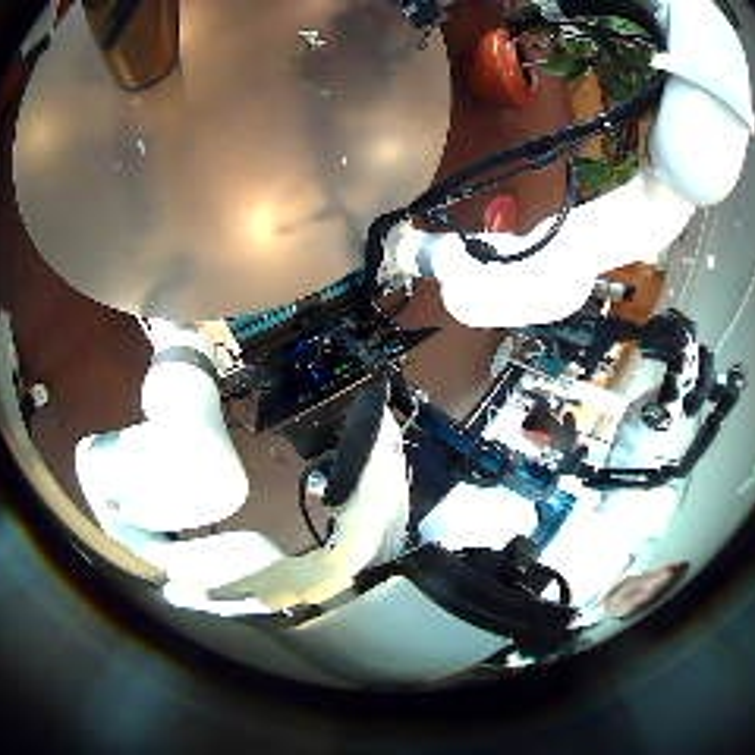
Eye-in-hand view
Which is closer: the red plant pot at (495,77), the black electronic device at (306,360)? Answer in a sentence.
Pretty sure it's the black electronic device.
